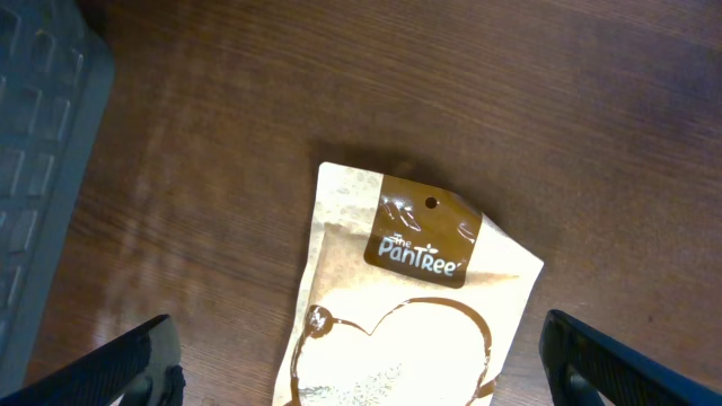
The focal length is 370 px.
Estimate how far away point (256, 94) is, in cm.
27.9
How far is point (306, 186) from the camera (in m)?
0.276
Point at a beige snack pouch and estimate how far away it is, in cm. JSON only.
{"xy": [420, 276], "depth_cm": 24.7}
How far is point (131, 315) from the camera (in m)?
0.275
